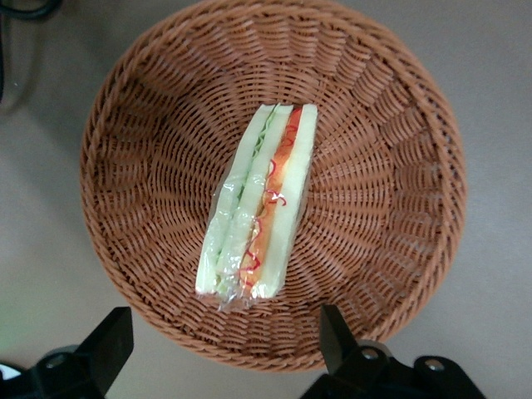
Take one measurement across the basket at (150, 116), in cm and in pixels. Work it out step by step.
True size: about 28.8 cm
Opposite edges: (81, 185), (465, 185)
Size in pixels = 465 - 81 = 384 px
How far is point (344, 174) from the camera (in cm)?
26.6
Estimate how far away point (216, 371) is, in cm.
35.5
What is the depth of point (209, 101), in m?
0.270
